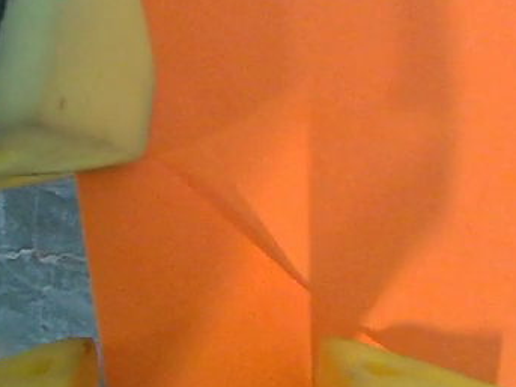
Give the sideways, vertical and forward/back distances from the fingertips to the sheet @ (381, 60).
a: left 3.7cm, then down 3.4cm, then forward 5.1cm
b: right 3.7cm, then down 3.4cm, then forward 5.1cm
c: left 3.7cm, then up 3.4cm, then forward 5.1cm
d: right 3.7cm, then up 3.4cm, then forward 5.1cm
d: right 3.7cm, then up 3.4cm, then forward 5.1cm
